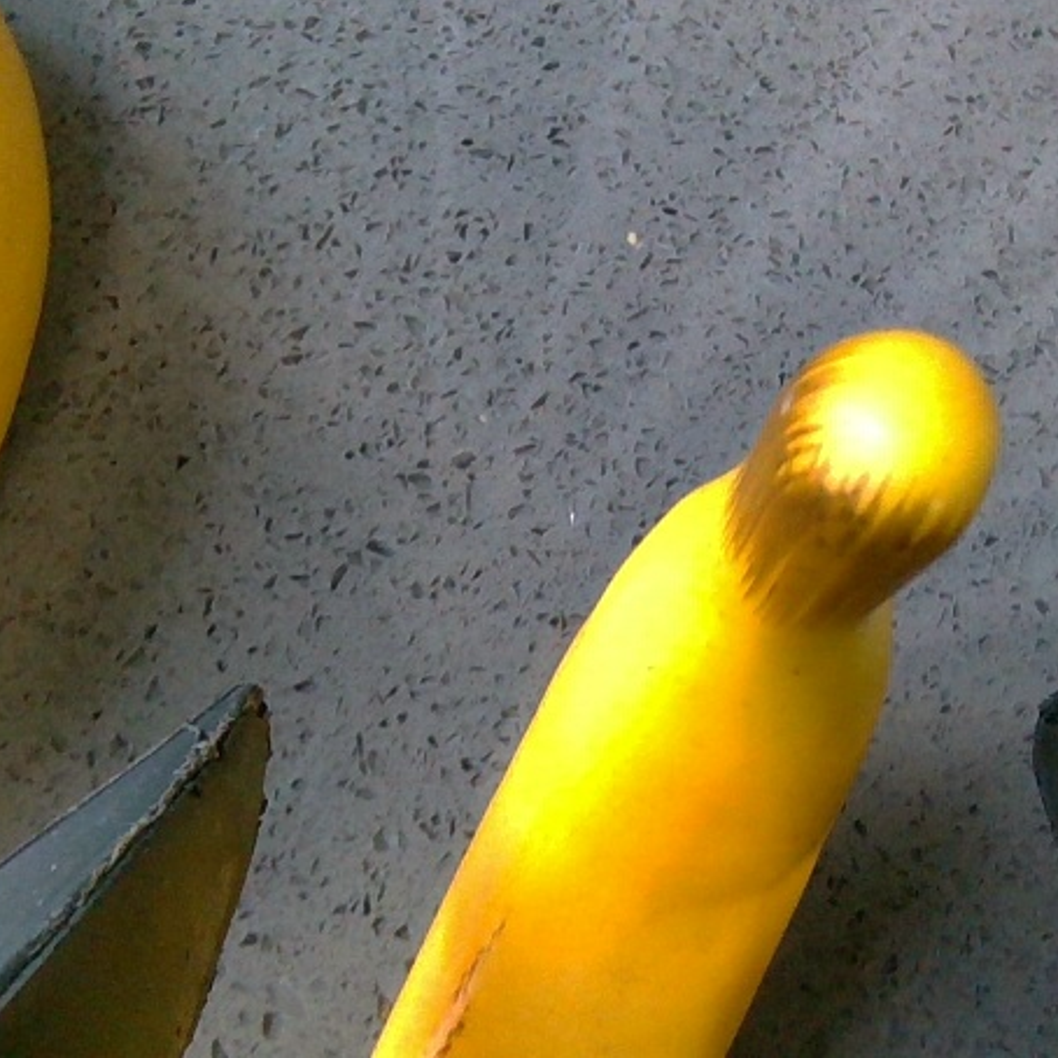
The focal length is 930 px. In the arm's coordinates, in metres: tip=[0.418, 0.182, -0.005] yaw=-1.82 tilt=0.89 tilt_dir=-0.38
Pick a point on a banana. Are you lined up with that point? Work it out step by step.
Banana: pixel (635, 870)
Where the gripper would land, going straight down: (648, 717)
Offset right in the picture ≈ -0.003 m
Offset up in the picture ≈ -0.016 m
Picture right, in the arm's axes = (cos(yaw), sin(yaw)) = (cos(-1.82), sin(-1.82)) = (-0.247, -0.969)
Picture up, in the arm's axes = (-sin(yaw), cos(yaw)) = (0.969, -0.247)
Move = offset right × picture right + offset up × picture up = -0.003 × (-0.247, -0.969) + (-0.016) × (0.969, -0.247) = (-0.015, 0.007) m
Target = tip + move = (0.418, 0.182) + (-0.015, 0.007) = (0.403, 0.189) m
Distance to move = √((-0.015)² + 0.007²) = 0.017 m
Lined up (within 0.02 m)? 0.017 < 0.02, so yes
